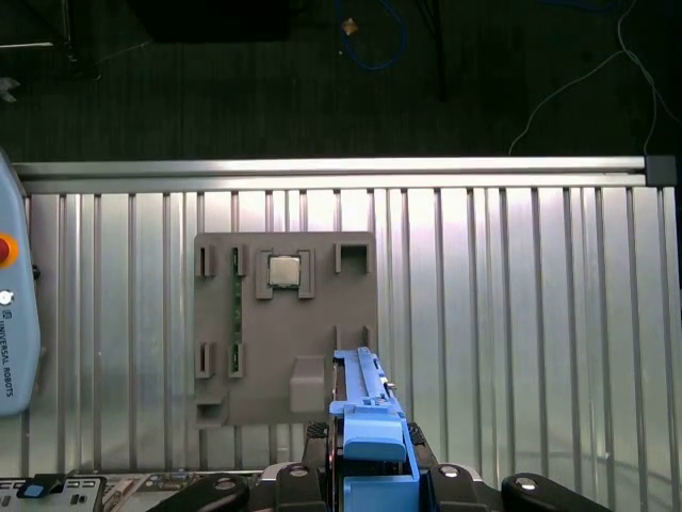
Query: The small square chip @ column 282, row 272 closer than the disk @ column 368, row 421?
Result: No
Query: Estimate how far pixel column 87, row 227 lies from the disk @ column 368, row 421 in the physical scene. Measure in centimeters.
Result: Around 47.5 centimeters, point to point.
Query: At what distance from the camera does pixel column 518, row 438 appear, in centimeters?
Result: Roughly 49.2 centimeters.
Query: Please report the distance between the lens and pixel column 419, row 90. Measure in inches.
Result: 52.1 inches.
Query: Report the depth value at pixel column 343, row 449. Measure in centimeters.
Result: 11.6 centimeters or so.
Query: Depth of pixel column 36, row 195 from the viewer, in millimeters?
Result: I'd estimate 480 millimeters.
